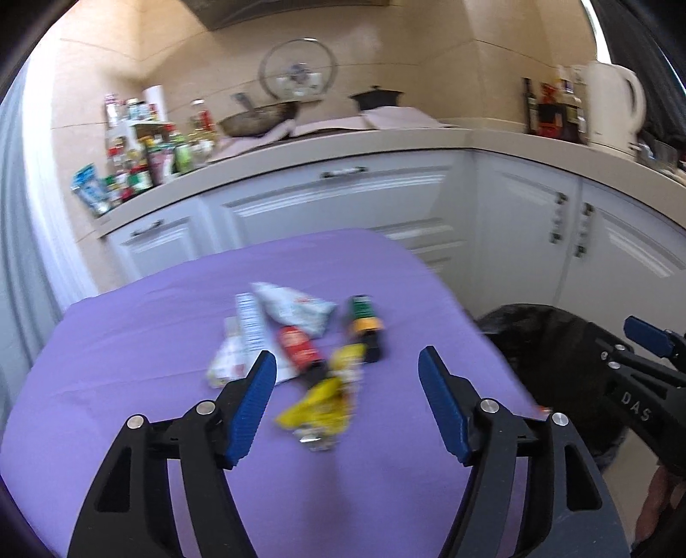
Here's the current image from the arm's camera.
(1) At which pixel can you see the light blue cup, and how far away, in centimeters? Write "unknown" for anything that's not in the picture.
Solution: unknown
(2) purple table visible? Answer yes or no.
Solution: Yes.
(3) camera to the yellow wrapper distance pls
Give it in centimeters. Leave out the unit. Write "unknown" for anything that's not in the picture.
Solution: 16.1
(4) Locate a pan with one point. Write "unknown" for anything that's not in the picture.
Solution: [257, 117]
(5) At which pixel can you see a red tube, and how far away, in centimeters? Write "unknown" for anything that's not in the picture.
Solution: [297, 348], 20.8cm
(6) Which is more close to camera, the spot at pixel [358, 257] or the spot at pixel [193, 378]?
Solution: spot at pixel [193, 378]
